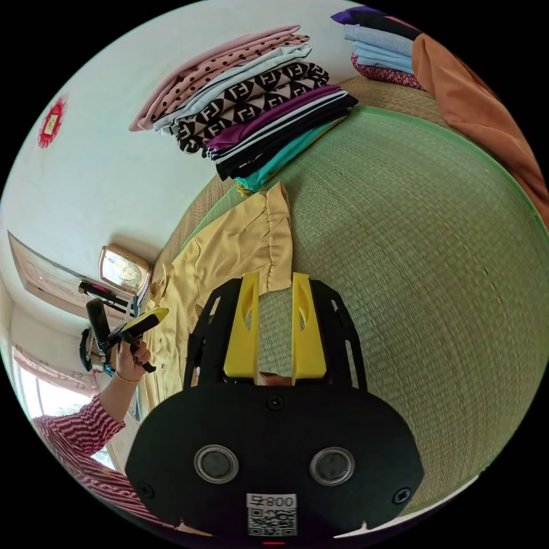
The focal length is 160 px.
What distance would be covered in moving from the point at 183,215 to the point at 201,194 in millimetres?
165

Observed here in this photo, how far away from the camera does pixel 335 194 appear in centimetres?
21.1

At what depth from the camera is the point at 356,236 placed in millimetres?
177

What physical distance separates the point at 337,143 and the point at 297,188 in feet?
0.445

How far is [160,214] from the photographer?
0.647 metres

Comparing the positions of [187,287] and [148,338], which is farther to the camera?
[148,338]

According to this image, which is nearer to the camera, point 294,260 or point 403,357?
point 403,357

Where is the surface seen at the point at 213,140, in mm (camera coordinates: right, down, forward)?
(-111, -241, 204)

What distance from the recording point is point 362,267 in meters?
0.165

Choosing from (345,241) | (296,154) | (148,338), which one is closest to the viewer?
(345,241)

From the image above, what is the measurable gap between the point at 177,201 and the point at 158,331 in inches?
23.24

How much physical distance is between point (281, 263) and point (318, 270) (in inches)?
2.19

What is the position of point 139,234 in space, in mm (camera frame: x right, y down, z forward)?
(-757, -246, 674)

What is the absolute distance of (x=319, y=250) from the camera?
204 millimetres

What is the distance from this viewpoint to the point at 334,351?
6.6cm

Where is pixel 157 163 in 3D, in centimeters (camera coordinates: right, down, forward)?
(-50.2, -48.6, 45.4)

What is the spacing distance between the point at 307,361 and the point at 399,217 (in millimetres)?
191

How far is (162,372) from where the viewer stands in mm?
393

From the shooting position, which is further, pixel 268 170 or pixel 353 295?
pixel 268 170

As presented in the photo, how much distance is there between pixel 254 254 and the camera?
263mm

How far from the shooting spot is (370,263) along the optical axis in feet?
0.527

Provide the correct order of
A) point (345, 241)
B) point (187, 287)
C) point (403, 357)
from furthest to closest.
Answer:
point (187, 287), point (345, 241), point (403, 357)

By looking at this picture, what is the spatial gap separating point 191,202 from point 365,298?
818 mm
